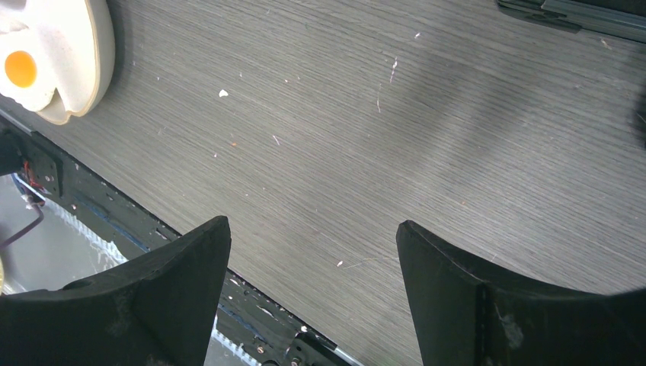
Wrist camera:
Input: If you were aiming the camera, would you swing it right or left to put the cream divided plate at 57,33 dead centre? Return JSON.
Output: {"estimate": "left"}
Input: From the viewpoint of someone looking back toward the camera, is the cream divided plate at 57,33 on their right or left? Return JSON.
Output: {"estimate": "right"}
